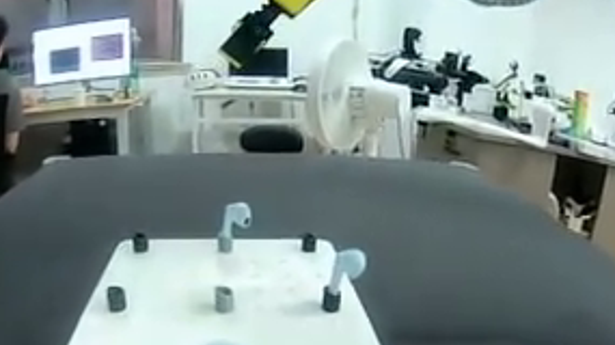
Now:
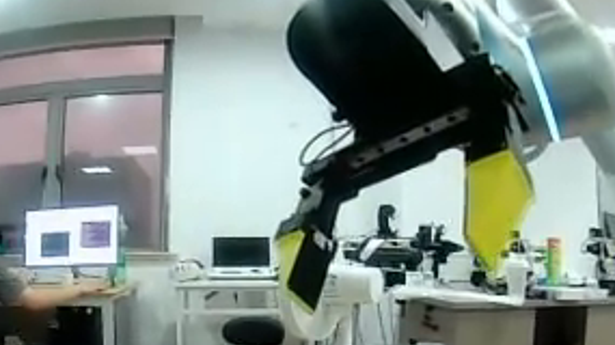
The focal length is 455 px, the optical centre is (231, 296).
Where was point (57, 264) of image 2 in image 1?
[68, 79]
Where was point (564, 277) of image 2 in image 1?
[587, 131]
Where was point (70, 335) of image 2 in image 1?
[84, 147]
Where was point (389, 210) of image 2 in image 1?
[415, 33]
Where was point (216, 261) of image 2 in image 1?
[233, 71]
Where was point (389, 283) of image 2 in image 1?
[414, 103]
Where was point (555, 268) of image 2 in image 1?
[580, 121]
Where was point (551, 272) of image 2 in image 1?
[575, 124]
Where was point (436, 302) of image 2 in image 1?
[459, 129]
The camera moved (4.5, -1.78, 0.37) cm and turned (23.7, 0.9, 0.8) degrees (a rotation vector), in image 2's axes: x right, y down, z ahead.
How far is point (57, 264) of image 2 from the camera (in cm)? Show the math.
Match in image 1: (68, 79)
Lens distortion: too large to triangulate
Depth by eye ≈ 241.8 cm
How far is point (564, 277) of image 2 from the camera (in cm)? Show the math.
Match in image 1: (587, 131)
Lens distortion: too large to triangulate
Depth by eye ≈ 151.4 cm
